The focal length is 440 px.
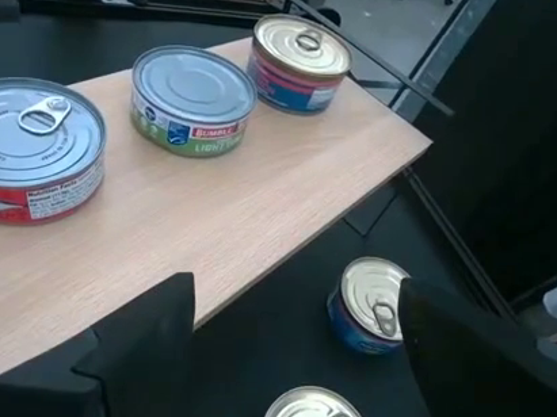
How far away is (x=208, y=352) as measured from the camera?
1.201 feet

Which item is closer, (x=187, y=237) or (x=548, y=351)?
(x=548, y=351)

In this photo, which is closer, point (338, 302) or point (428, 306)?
point (428, 306)

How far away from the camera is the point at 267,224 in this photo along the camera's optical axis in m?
0.282

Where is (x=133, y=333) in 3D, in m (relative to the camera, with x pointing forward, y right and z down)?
(0.070, -0.024, 0.020)

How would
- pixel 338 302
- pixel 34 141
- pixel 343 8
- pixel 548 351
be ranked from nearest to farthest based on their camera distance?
pixel 548 351 < pixel 34 141 < pixel 338 302 < pixel 343 8

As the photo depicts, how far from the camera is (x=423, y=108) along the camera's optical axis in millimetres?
1542

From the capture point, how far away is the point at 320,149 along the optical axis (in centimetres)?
35.0

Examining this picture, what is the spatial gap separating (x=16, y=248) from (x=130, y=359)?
0.626ft

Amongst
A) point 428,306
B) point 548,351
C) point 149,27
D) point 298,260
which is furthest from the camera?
point 149,27

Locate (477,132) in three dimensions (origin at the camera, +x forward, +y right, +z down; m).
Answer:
(1.383, 0.613, -0.236)

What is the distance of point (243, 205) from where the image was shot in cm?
28.5

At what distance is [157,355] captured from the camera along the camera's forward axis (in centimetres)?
7.5

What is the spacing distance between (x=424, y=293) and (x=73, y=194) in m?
0.197

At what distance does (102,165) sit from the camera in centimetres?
24.9

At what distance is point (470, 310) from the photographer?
0.280 feet

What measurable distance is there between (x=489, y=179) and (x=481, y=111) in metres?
0.208

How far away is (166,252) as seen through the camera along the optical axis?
24.4 centimetres

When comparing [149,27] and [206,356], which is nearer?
[206,356]

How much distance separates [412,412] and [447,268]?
7.43 inches

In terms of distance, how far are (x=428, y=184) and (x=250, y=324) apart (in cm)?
131.8

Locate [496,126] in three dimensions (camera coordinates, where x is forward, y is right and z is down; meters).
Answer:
(1.331, 0.645, -0.243)

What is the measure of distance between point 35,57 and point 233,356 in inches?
17.50
